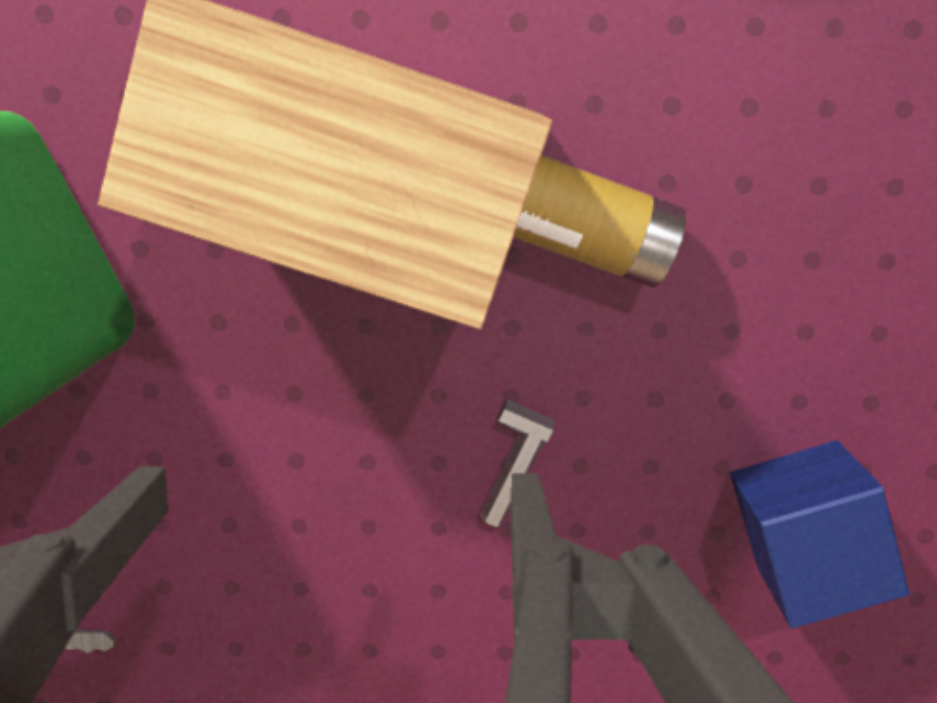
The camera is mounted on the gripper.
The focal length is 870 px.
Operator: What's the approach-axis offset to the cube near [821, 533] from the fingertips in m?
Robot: 0.084
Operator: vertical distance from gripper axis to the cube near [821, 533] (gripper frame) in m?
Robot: 0.054 down
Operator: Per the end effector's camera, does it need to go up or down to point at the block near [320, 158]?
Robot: up
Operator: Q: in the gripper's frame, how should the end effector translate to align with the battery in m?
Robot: 0.060 right / 0.037 up
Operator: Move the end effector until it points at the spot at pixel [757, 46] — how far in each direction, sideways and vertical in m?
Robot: 0.109 right / 0.087 up
